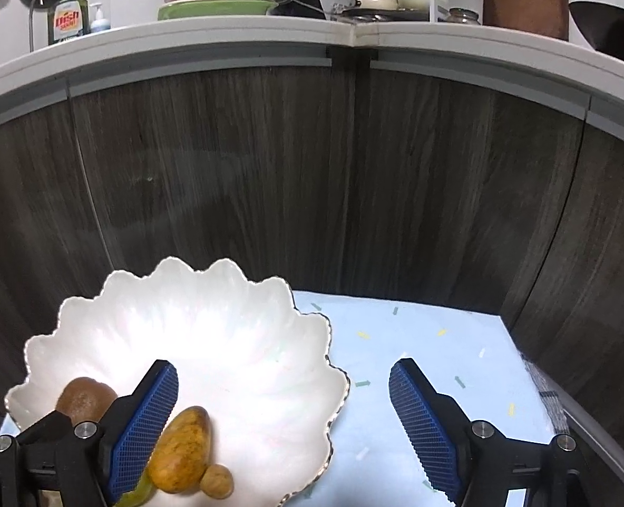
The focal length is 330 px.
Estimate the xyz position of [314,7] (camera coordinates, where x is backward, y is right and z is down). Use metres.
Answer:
(-0.765, 0.028, -0.736)

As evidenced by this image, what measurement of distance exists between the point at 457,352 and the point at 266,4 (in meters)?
0.776

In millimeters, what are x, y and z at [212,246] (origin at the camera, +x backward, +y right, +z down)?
(-512, -161, -12)

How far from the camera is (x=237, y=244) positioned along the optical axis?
53.9cm

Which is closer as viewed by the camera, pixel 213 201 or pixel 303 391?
pixel 303 391

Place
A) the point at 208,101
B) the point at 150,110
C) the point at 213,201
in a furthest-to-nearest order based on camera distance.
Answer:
the point at 213,201
the point at 208,101
the point at 150,110

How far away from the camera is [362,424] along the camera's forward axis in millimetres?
250

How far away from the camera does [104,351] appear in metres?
0.270

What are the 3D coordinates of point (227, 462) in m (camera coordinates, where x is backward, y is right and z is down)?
(-0.209, -0.063, 0.162)

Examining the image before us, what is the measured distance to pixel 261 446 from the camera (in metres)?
0.223

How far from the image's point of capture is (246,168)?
1.581ft

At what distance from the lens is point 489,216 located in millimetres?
374

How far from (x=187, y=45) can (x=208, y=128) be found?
0.127 m

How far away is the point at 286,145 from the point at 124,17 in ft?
2.113

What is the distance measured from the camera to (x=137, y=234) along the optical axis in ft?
1.407

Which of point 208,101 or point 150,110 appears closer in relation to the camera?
point 150,110

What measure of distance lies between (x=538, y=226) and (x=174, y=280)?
41.6 centimetres

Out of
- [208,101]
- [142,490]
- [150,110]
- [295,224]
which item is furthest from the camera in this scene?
[295,224]

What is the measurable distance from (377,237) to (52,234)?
21.07 inches

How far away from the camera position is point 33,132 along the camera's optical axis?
10.72 inches

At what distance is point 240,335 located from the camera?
0.310m

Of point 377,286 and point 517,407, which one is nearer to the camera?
point 517,407

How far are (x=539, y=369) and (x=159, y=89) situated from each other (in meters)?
0.624
